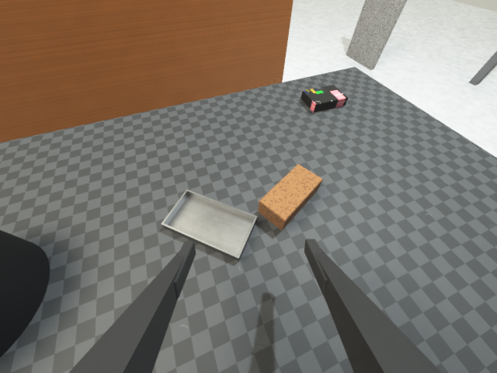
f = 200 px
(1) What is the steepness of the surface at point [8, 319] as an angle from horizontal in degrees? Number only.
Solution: 90
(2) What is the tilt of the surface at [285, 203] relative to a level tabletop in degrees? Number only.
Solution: 0
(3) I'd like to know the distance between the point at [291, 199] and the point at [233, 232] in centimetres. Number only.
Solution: 6.4
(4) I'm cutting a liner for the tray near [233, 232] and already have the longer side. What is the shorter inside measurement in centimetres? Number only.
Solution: 4.0
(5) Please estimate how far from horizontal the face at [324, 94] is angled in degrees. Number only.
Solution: 0
